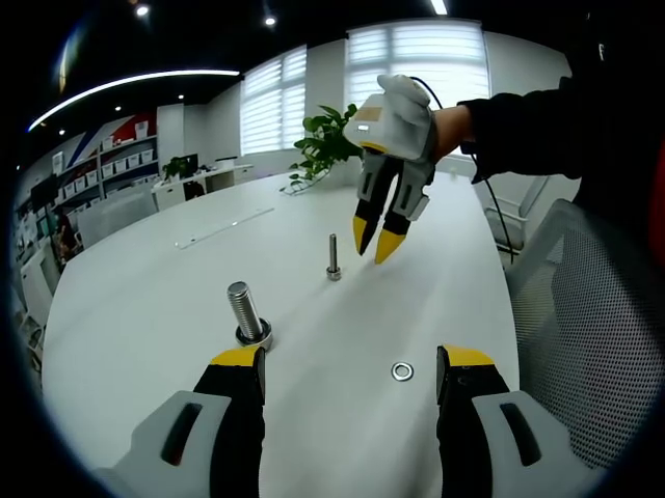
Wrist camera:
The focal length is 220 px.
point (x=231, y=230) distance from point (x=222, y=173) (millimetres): 2617
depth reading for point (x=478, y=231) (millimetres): 451
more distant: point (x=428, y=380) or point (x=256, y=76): point (x=256, y=76)
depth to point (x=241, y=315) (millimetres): 159
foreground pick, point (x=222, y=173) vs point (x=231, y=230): point (x=231, y=230)
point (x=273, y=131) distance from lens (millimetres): 3083
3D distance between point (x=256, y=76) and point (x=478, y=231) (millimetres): 4397
